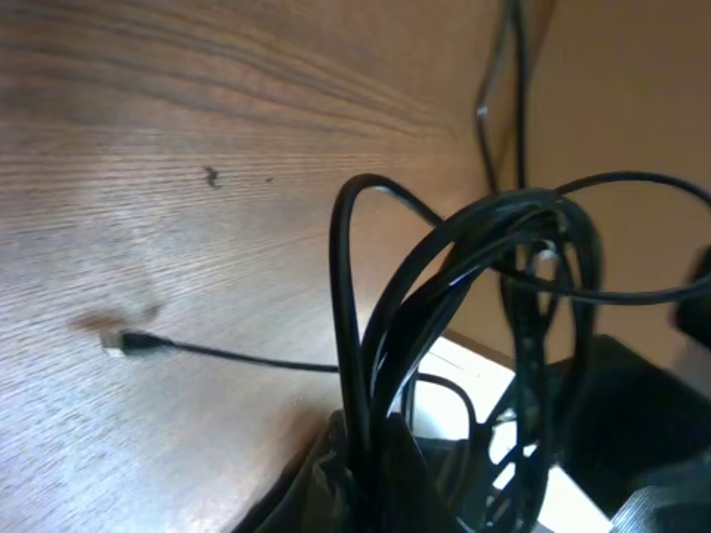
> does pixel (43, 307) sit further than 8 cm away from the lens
yes
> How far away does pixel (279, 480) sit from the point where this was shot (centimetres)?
roughly 43.3 cm
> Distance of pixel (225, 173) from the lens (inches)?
roughly 8.6 in
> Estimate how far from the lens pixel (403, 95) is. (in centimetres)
roughly 36.3 cm
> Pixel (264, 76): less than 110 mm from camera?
no
